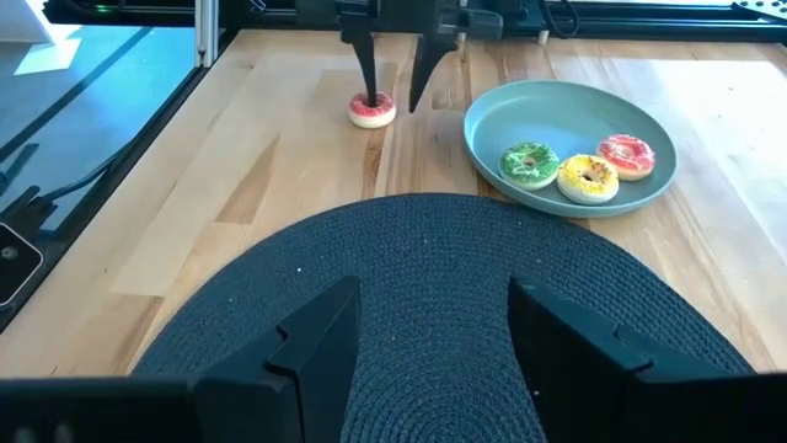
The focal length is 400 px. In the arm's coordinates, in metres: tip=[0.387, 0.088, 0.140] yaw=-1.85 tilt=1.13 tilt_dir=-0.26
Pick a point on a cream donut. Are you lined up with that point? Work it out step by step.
Cream donut: pixel (370, 117)
Spot straight below the gripper: below the image
Error right in the image: about -0.046 m
Error up in the image: about 0.282 m
Image right, in the arm's axes = (cos(yaw), sin(yaw)) = (cos(-1.85), sin(-1.85)) = (-0.276, -0.961)
Image up, in the arm's axes = (-sin(yaw), cos(yaw)) = (0.961, -0.276)
Move = error right * image right + error up * image up = -0.046 * (-0.276, -0.961) + 0.282 * (0.961, -0.276) = (0.284, -0.034) m
New position = tip + move = (0.387, 0.088) + (0.284, -0.034) = (0.671, 0.054) m
Length of the move = sqrt(0.284^2 + (-0.034)^2) = 0.286 m
Lined up (within 0.02 m)? 0.286 >= 0.02, so no
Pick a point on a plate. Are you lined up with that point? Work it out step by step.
Plate: pixel (563, 115)
Spot straight below the gripper: below the image
Error right in the image: about 0.147 m
Error up in the image: about 0.296 m
Image right, in the arm's axes = (cos(yaw), sin(yaw)) = (cos(-1.85), sin(-1.85)) = (-0.276, -0.961)
Image up, in the arm's axes = (-sin(yaw), cos(yaw)) = (0.961, -0.276)
Move = error right * image right + error up * image up = 0.147 * (-0.276, -0.961) + 0.296 * (0.961, -0.276) = (0.244, -0.223) m
New position = tip + move = (0.387, 0.088) + (0.244, -0.223) = (0.631, -0.135) m
Length of the move = sqrt(0.244^2 + (-0.223)^2) = 0.331 m
Lined up (within 0.02 m)? 0.331 >= 0.02, so no
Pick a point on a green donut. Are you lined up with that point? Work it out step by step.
Green donut: pixel (529, 160)
Spot straight below the gripper: below the image
Error right in the image: about 0.091 m
Error up in the image: about 0.209 m
Image right, in the arm's axes = (cos(yaw), sin(yaw)) = (cos(-1.85), sin(-1.85)) = (-0.276, -0.961)
Image up, in the arm's axes = (-sin(yaw), cos(yaw)) = (0.961, -0.276)
Move = error right * image right + error up * image up = 0.091 * (-0.276, -0.961) + 0.209 * (0.961, -0.276) = (0.176, -0.145) m
New position = tip + move = (0.387, 0.088) + (0.176, -0.145) = (0.563, -0.057) m
Length of the move = sqrt(0.176^2 + (-0.145)^2) = 0.228 m
Lined up (within 0.02 m)? 0.228 >= 0.02, so no
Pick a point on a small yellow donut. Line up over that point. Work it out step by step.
Small yellow donut: pixel (588, 183)
Spot straight below the gripper: below the image
Error right in the image: about 0.131 m
Error up in the image: about 0.180 m
Image right, in the arm's axes = (cos(yaw), sin(yaw)) = (cos(-1.85), sin(-1.85)) = (-0.276, -0.961)
Image up, in the arm's axes = (-sin(yaw), cos(yaw)) = (0.961, -0.276)
Move = error right * image right + error up * image up = 0.131 * (-0.276, -0.961) + 0.180 * (0.961, -0.276) = (0.137, -0.176) m
New position = tip + move = (0.387, 0.088) + (0.137, -0.176) = (0.524, -0.088) m
Length of the move = sqrt(0.137^2 + (-0.176)^2) = 0.223 m
Lined up before moving (within 0.02 m)? 0.223 >= 0.02, so no
